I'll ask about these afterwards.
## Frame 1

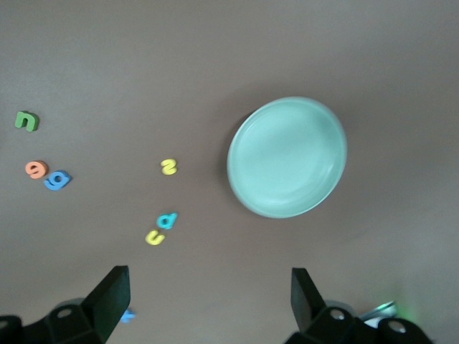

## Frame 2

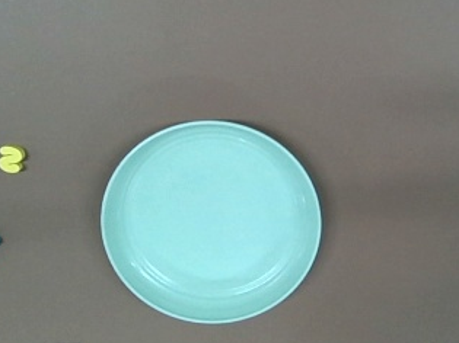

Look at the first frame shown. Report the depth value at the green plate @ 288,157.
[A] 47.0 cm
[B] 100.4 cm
A
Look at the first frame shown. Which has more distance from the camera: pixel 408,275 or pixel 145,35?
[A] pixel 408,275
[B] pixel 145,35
A
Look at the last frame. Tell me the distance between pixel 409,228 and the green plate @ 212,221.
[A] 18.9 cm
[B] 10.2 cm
A
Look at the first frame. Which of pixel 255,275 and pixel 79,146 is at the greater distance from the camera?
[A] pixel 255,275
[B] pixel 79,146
A
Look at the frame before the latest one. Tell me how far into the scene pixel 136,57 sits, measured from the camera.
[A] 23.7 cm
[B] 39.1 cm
B
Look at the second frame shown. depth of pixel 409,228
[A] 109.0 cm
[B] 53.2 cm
B
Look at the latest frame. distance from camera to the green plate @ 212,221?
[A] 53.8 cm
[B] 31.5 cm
A
